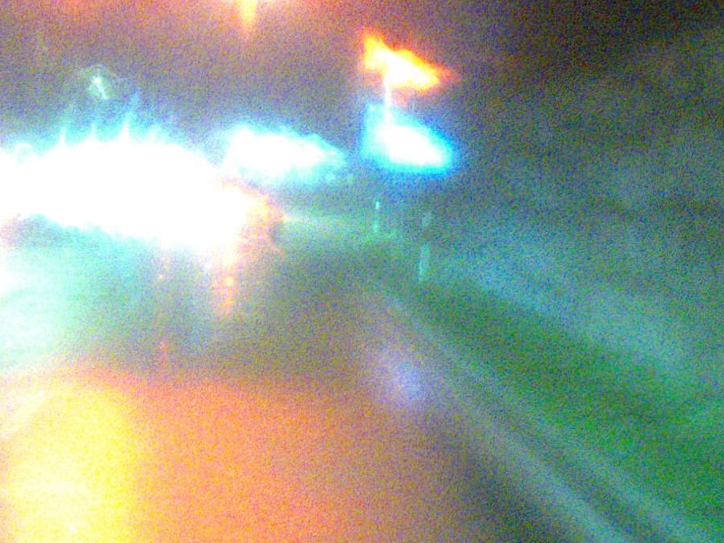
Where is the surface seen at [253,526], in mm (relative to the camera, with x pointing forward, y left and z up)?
(12124, 480, -1121)

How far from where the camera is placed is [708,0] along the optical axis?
151ft

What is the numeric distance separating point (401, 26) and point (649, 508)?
111 feet

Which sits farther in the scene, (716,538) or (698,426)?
(698,426)

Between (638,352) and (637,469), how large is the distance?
7.34 metres

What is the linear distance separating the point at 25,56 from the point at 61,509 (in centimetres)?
4388

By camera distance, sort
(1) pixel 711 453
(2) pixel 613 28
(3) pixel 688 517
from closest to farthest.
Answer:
(3) pixel 688 517, (1) pixel 711 453, (2) pixel 613 28

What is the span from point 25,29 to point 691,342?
3824 centimetres

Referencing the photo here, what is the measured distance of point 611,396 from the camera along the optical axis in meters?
17.8

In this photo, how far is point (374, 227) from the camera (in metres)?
46.5

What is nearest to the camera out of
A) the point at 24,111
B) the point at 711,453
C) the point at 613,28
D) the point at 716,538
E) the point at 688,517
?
the point at 716,538

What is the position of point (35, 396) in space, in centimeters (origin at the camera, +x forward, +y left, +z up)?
(1844, 221, -84)

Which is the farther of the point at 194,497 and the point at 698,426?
the point at 698,426

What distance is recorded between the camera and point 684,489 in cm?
1302

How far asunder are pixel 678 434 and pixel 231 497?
3291 millimetres

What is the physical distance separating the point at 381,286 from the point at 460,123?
3.07 m

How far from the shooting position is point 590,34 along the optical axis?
4626cm

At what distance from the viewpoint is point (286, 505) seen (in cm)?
1313

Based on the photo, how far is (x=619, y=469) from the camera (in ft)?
49.1

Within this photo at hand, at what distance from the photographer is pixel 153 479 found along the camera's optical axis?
1398 centimetres

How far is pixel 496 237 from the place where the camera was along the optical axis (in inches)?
1833

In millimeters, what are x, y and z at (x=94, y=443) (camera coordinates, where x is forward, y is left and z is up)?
(15608, 1528, -977)
